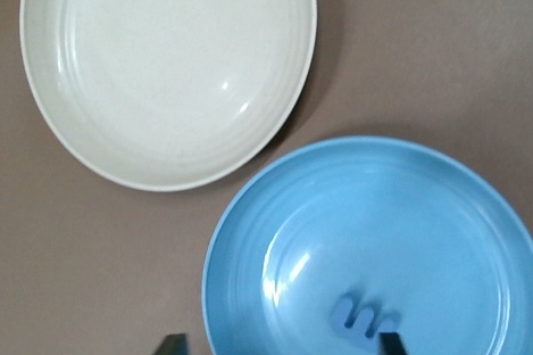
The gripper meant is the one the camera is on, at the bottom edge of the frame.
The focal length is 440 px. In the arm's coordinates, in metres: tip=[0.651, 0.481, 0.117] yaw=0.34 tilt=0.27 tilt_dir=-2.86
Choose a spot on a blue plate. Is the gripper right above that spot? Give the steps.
Blue plate: at (359, 237)
Going straight down, the gripper lands at: (343, 264)
Offset right in the picture ~ 0.010 m
Offset up in the picture ~ 0.018 m
Picture right, in the arm's axes = (cos(yaw), sin(yaw)) = (cos(0.34), sin(0.34)) = (0.943, 0.333)
Picture up, in the arm's axes = (-sin(yaw), cos(yaw)) = (-0.333, 0.943)
Move = offset right * picture right + offset up * picture up = 0.010 * (0.943, 0.333) + 0.018 * (-0.333, 0.943) = (0.003, 0.020) m
Target = tip + move = (0.651, 0.481) + (0.003, 0.020) = (0.654, 0.501) m
Distance to move = sqrt(0.003**2 + 0.020**2) = 0.02022 m
Lined up (within 0.02 m)? 0.02022 >= 0.02, so no
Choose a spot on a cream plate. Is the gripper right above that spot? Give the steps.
Cream plate: at (167, 23)
Going straight down, the gripper lands at: (343, 264)
Offset right in the picture ~ -0.115 m
Offset up in the picture ~ 0.156 m
Picture right, in the arm's axes = (cos(yaw), sin(yaw)) = (cos(0.34), sin(0.34)) = (0.943, 0.333)
Picture up, in the arm's axes = (-sin(yaw), cos(yaw)) = (-0.333, 0.943)
Move = offset right * picture right + offset up * picture up = -0.115 * (0.943, 0.333) + 0.156 * (-0.333, 0.943) = (-0.160, 0.109) m
Target = tip + move = (0.651, 0.481) + (-0.160, 0.109) = (0.491, 0.590) m
Distance to move = sqrt((-0.160)**2 + 0.109**2) = 0.194 m
Lined up (within 0.02 m)? 0.194 >= 0.02, so no
